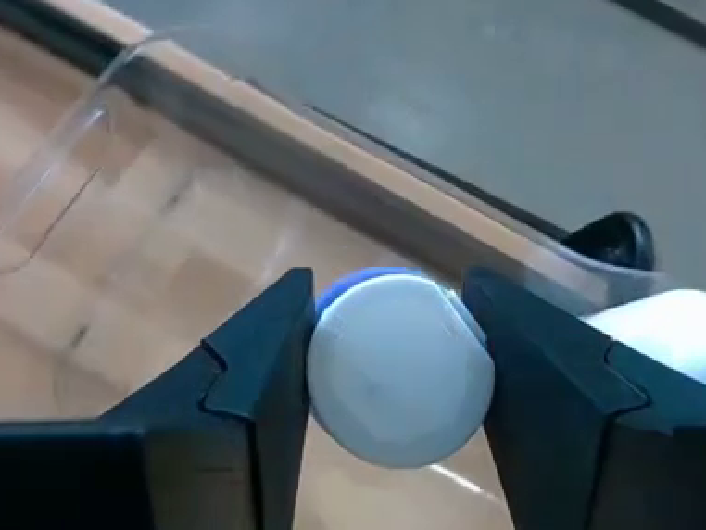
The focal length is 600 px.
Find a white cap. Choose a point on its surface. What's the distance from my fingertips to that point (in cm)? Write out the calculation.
Where the fingertips would meet: at (402, 297), depth ≈ 10.9 cm
White cap: at (403, 365), depth ≈ 8.5 cm
Ahead = object depth - fingertip depth = 8.5 - 10.9 = -2.4 cm
Right of the fingertips ≈ -0.2 cm
Down from the fingertips ≈ 0.6 cm
Straight-line distance = sqrt(ahead^2 + right^2 + down^2) = sqrt((-2.4)^2 + (-0.2)^2 + 0.6^2) = 2.5 cm
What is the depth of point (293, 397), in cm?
8.0
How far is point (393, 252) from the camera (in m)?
0.315
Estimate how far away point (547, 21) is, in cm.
144.8
